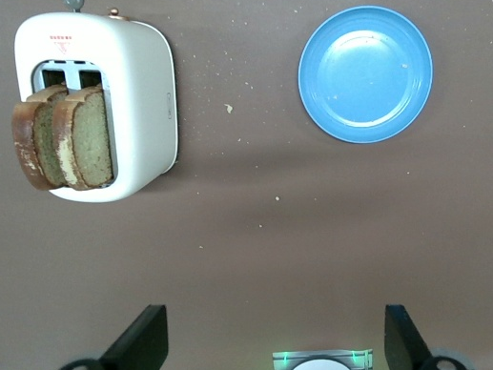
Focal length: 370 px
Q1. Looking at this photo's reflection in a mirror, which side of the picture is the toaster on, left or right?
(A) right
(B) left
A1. A

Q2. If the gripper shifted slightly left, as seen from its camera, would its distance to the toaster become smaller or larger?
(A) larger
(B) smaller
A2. B

